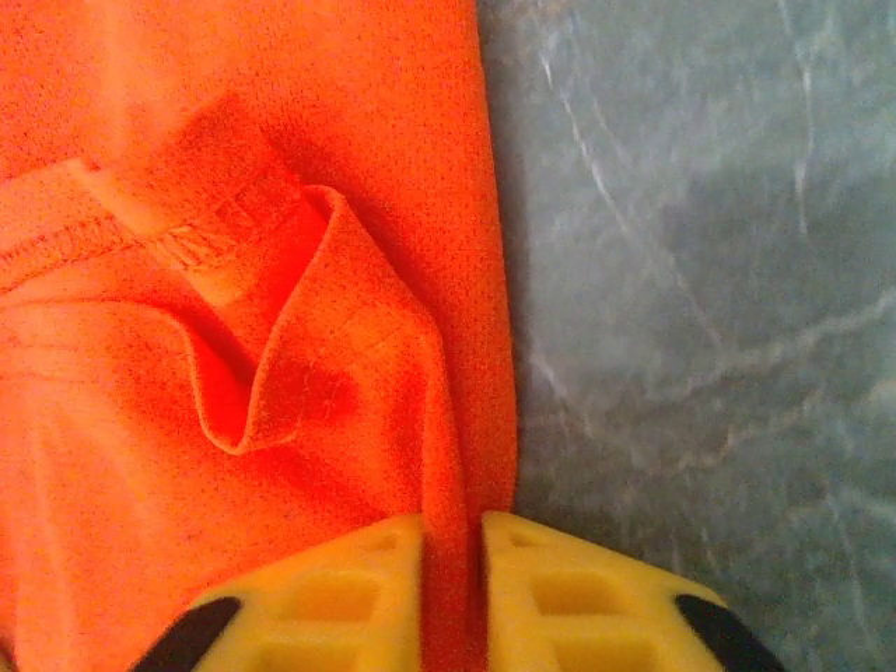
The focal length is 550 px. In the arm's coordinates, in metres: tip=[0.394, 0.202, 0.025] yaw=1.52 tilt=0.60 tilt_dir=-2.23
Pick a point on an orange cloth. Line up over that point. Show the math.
Orange cloth: at (182, 402)
Spot straight below the gripper: (456, 537)
Offset right in the picture ≈ -0.058 m
Offset up in the picture ≈ 0.018 m
Picture right, in the arm's axes = (cos(yaw), sin(yaw)) = (cos(1.52), sin(1.52)) = (0.051, 0.999)
Picture up, in the arm's axes = (-sin(yaw), cos(yaw)) = (-0.999, 0.051)
Move = offset right × picture right + offset up × picture up = -0.058 × (0.051, 0.999) + 0.018 × (-0.999, 0.051) = (-0.021, -0.057) m
Goal = tip + move = (0.394, 0.202) + (-0.021, -0.057) = (0.373, 0.145) m
Distance to move = √((-0.021)² + (-0.057)²) = 0.061 m
Lined up already (within 0.02 m)? 0.061 ≥ 0.02, so no
